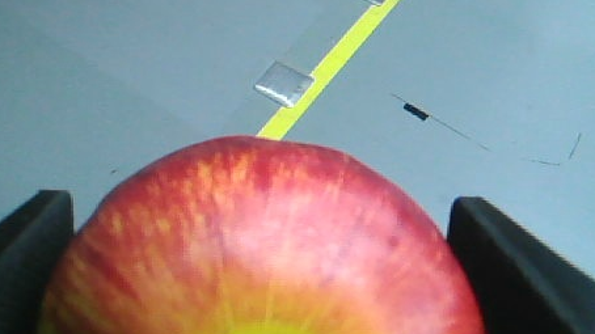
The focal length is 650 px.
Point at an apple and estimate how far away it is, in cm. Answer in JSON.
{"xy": [253, 275], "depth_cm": 9.4}
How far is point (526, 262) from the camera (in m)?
0.10
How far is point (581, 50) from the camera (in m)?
1.71
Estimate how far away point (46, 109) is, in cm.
162.1
